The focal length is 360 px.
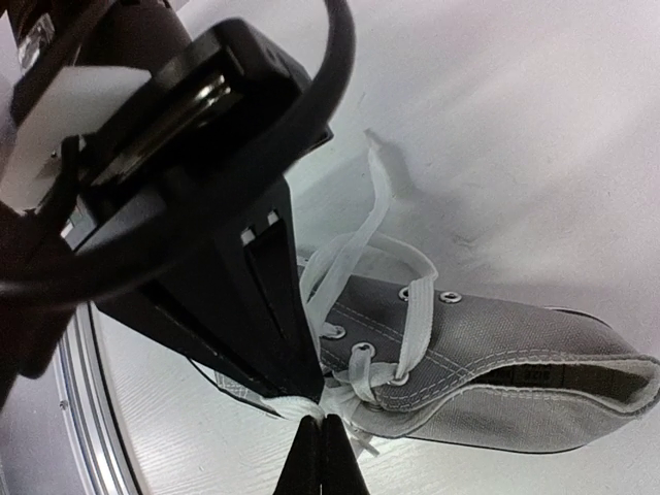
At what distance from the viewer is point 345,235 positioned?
8.11 inches

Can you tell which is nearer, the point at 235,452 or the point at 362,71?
the point at 235,452

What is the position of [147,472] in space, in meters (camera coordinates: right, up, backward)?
(-0.149, -0.191, -0.236)

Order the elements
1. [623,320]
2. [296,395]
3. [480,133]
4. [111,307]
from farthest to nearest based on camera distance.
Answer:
[480,133] > [623,320] > [296,395] > [111,307]

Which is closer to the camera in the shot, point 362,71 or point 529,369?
point 529,369

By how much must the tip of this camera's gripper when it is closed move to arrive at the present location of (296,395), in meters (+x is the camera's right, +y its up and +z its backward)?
(-0.011, 0.004, -0.013)

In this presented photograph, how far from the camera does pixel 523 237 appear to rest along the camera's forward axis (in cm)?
16.3

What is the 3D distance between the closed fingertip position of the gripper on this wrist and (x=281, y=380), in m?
0.020

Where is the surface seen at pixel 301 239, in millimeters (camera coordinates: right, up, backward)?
(-13, 5, -221)

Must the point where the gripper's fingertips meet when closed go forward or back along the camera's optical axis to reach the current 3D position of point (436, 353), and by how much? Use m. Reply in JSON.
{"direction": "forward", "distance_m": 0.032}

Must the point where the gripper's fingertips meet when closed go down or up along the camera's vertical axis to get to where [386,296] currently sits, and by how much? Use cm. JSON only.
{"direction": "up", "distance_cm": 3.1}

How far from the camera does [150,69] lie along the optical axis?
0.250 ft

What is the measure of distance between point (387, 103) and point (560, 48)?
0.419 feet

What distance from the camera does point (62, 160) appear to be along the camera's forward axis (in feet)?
0.210

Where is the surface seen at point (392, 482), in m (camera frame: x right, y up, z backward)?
(0.038, -0.126, -0.161)

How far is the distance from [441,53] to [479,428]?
0.225 meters

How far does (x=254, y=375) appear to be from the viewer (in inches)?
3.95

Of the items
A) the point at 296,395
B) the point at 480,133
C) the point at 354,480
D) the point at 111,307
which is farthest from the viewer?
the point at 480,133

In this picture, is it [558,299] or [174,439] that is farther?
[174,439]

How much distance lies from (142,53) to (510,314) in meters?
0.144

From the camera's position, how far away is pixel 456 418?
0.413ft

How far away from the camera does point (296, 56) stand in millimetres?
268

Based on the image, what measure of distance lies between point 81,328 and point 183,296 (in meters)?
0.318

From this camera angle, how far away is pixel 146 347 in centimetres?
26.5

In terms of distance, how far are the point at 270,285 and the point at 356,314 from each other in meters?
0.044

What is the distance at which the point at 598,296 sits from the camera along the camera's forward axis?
0.139 m

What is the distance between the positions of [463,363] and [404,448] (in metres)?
0.078
